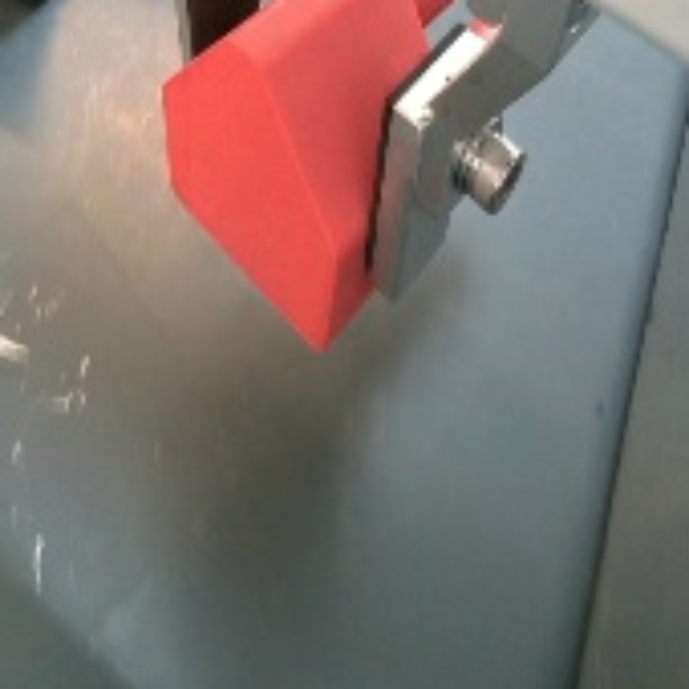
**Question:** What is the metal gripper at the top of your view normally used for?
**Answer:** Grasping and holding objects

**Question:** Please estimate how far the block at <289, 147> lies from point <419, 431>. Tell me briefly.
**Answer:** 9.9cm or so.

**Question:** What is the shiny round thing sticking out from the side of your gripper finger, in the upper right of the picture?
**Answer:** It is a metal bolt.

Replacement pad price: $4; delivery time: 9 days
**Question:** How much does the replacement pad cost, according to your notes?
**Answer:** $4

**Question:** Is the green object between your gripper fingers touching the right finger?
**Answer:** The object between my fingers is red, not green, and it is against the right finger.

**Question:** Length of the straight line joining point <468, 431> and point <622, 277>? Tell me briefly.
**Answer:** About 8.0cm, straight-line.

